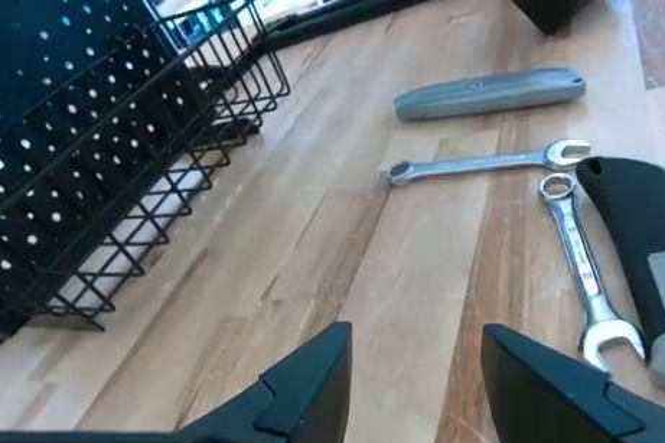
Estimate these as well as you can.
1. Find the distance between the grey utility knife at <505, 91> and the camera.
32.6 centimetres or so.
